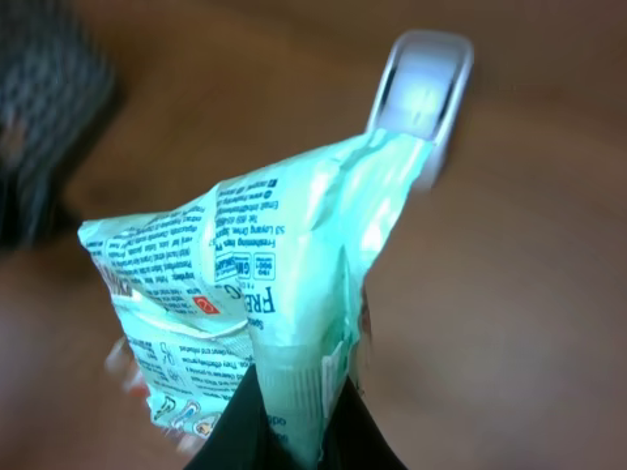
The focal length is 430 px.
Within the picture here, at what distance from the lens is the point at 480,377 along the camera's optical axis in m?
0.432

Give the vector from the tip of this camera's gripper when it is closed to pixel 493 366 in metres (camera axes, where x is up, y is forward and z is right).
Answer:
(-0.099, 0.339, 0.185)

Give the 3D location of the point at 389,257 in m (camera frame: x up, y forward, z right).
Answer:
(-0.027, 0.503, 0.090)

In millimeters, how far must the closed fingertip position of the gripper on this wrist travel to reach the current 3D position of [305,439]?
25

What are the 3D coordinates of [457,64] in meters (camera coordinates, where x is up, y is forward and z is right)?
(0.197, 0.491, 0.167)

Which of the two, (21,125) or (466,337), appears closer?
(466,337)

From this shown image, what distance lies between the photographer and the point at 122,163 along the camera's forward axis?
649 mm

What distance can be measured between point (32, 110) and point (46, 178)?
10.0cm

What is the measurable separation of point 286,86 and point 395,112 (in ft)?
0.745

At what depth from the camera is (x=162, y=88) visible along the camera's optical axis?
2.314 feet

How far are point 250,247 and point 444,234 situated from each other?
1.517ft

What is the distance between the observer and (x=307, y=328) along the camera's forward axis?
66mm

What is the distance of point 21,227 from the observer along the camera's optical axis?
58.2 cm

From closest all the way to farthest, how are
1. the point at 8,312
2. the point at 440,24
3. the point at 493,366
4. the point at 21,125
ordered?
the point at 493,366 → the point at 440,24 → the point at 21,125 → the point at 8,312

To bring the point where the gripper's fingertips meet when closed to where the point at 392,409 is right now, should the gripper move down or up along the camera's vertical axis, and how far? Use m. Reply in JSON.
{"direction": "down", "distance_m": 0.144}

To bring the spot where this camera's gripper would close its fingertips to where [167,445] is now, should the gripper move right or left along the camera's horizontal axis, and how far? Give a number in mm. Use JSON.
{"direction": "left", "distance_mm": 157}

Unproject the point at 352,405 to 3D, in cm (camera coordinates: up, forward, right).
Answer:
(-2.9, 7.3, 0.7)

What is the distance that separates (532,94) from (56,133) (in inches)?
23.85

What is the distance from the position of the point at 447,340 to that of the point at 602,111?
0.969 feet

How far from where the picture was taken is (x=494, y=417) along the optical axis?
1.360 feet

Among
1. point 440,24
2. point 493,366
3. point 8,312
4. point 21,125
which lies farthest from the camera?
point 8,312

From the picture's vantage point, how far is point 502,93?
50.3 cm

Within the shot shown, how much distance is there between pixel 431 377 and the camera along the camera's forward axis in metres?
0.440

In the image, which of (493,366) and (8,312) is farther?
(8,312)

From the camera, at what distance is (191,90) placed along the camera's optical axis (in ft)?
2.258

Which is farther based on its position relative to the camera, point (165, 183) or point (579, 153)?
point (165, 183)

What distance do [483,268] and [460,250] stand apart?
3.3 centimetres
